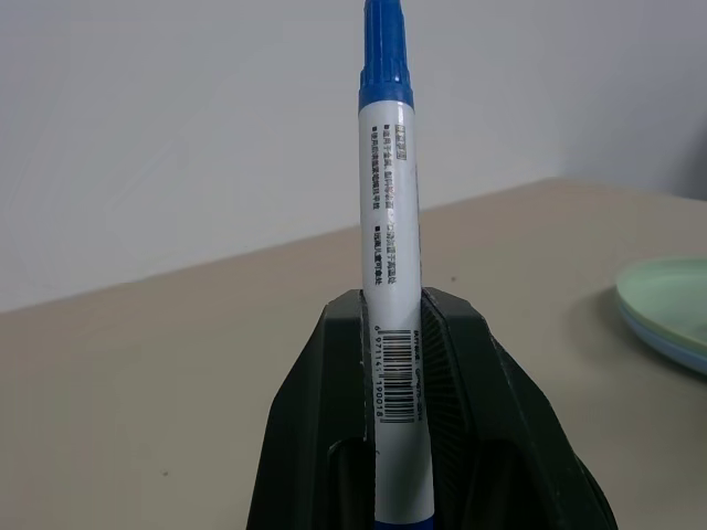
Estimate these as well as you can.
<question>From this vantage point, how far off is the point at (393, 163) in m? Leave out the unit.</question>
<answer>0.093</answer>
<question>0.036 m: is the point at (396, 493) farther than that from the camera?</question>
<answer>Yes</answer>
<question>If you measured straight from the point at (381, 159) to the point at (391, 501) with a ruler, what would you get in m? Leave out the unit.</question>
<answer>0.069</answer>
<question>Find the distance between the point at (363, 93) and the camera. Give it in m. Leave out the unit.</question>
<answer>0.097</answer>
